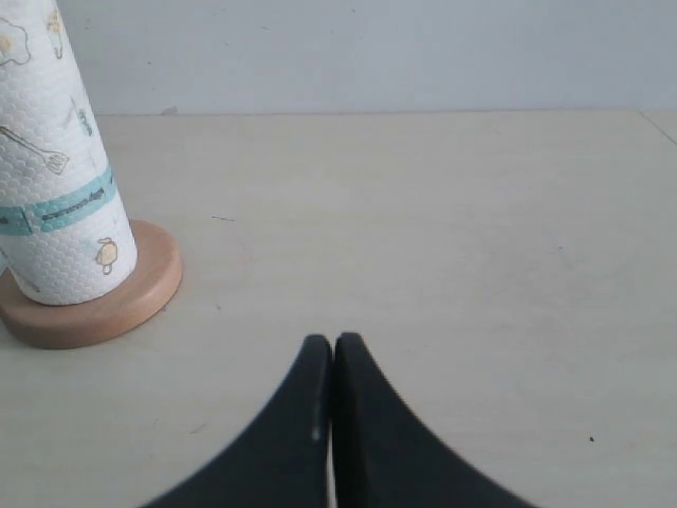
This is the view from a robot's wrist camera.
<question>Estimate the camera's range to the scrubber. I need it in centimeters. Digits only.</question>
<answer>No scrubber in this image.</answer>
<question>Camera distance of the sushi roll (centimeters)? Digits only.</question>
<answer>Not in view.</answer>
